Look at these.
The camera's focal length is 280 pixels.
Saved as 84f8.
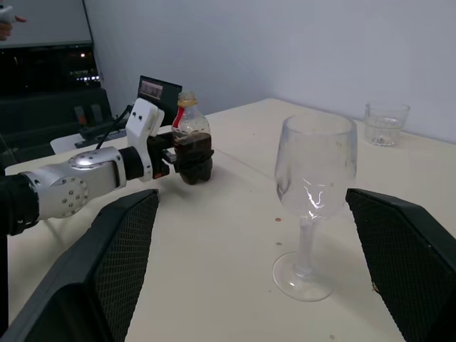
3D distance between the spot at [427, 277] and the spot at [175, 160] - 15 in
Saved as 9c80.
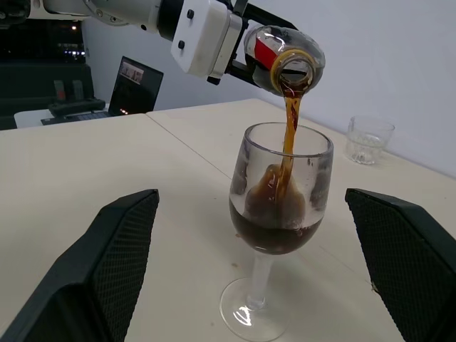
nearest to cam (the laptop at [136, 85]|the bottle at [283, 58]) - The bottle
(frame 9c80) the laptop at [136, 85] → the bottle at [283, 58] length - 33 in
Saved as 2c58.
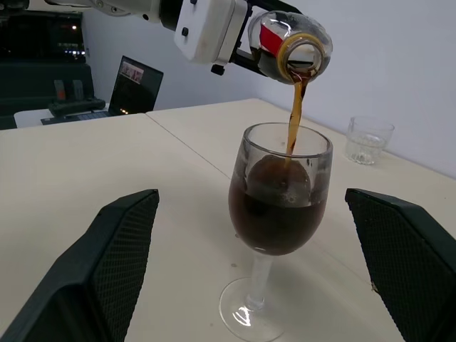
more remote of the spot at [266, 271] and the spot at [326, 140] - The spot at [266, 271]
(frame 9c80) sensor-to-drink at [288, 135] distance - 8 in
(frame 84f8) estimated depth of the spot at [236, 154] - 22 in
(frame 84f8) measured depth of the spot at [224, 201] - 17 in
